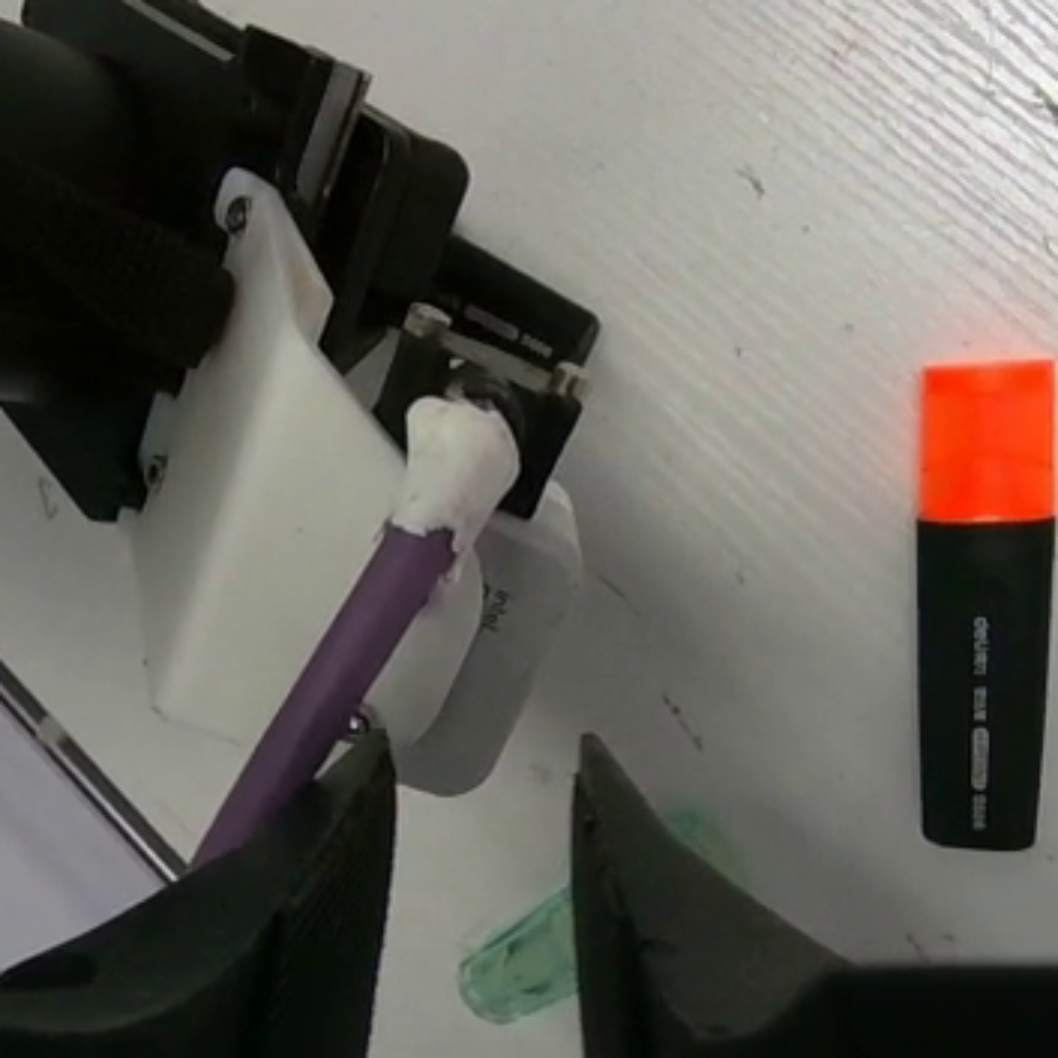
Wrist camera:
Q: Measure the width of the orange-capped highlighter at (987, 490) from the image. Answer in cm. A rough figure will do.
A: 3 cm.
Q: How far off is the orange-capped highlighter at (987, 490) from whoever took this picture (cm)? A rough figure will do.
A: 24 cm.
Q: How long is the orange-capped highlighter at (987, 490), as best you can tell (cm)? A rough figure will do.
A: 10 cm.
